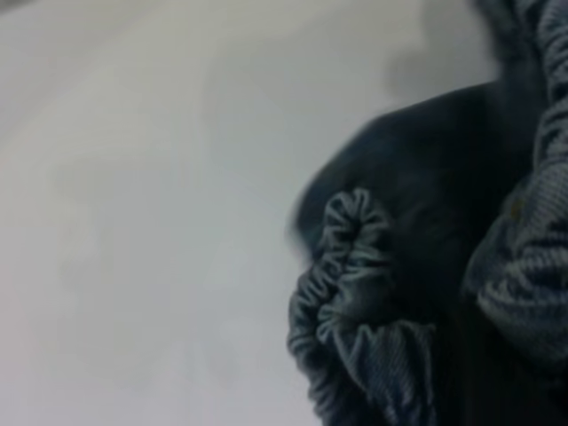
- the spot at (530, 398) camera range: 9.0 centimetres.
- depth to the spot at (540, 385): 9.8 centimetres.
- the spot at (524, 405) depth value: 8.7 centimetres.
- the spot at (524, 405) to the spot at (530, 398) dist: 0.3 centimetres.
